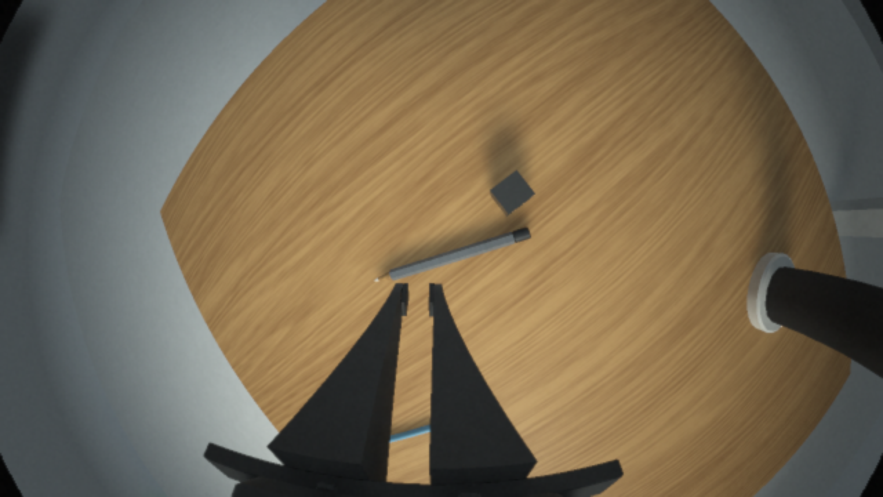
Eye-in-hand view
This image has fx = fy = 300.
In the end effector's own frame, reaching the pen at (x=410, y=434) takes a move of 0.8 inches left, 8.0 inches down and 1.1 inches forward.
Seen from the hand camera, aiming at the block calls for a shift up.
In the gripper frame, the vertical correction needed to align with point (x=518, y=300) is 2.7 inches down.
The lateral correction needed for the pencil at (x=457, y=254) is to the right.
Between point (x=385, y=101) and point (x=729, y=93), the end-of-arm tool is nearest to point (x=385, y=101).
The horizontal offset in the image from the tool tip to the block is 2.5 inches right.
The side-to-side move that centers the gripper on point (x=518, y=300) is 3.0 inches right.
